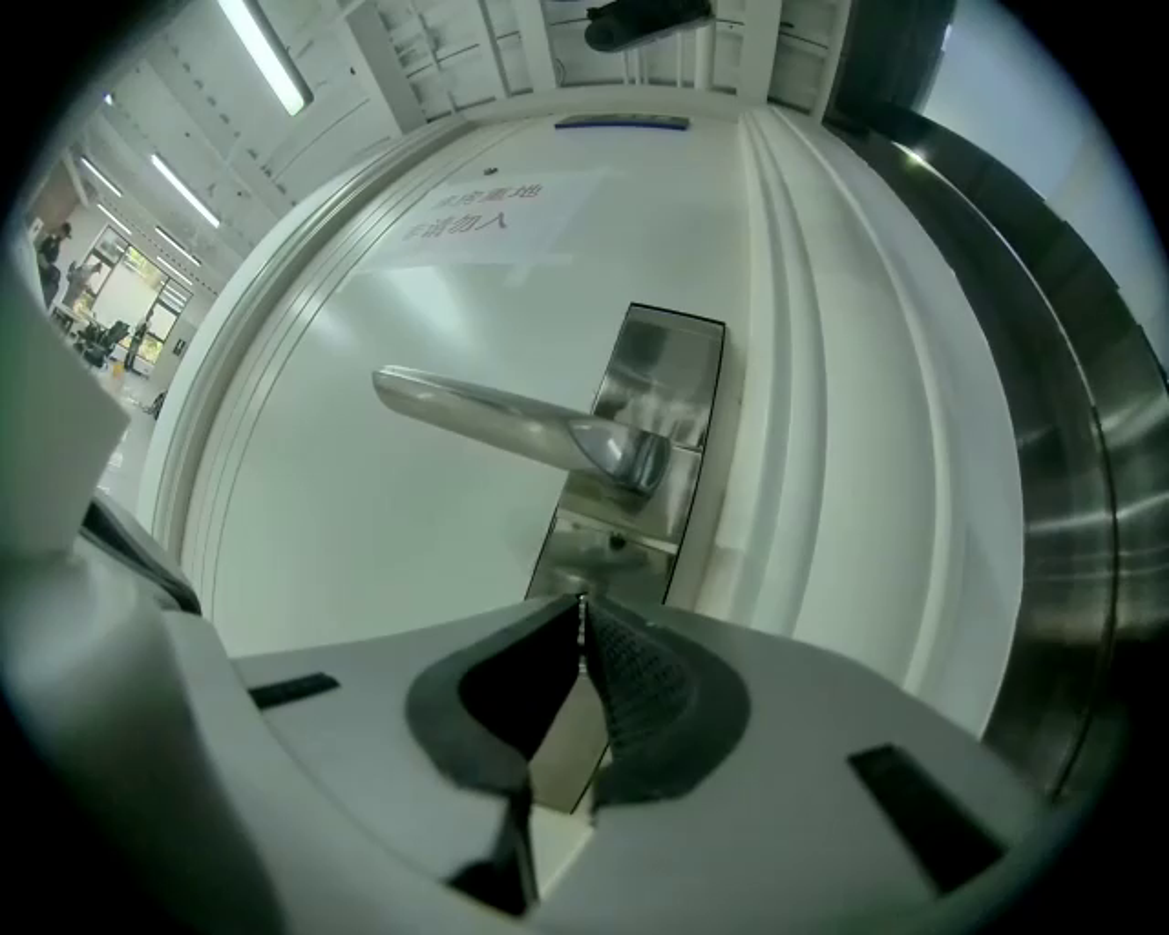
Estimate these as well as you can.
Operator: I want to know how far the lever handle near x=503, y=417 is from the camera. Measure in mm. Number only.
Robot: 99
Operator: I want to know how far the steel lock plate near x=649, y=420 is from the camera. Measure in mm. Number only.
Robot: 150
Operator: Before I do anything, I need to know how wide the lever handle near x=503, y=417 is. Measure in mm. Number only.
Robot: 20
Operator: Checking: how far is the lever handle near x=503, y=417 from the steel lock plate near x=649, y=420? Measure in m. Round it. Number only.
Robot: 0.08
